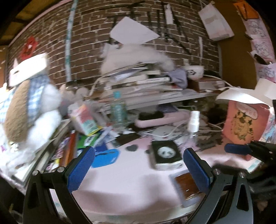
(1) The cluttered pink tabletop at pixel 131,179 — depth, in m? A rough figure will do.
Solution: 0.16
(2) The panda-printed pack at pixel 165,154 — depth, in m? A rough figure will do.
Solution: 0.19
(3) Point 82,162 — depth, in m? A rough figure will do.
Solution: 0.08
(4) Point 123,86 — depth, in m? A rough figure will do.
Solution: 0.40
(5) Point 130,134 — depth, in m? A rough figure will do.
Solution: 0.29
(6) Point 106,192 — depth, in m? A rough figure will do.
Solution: 0.13
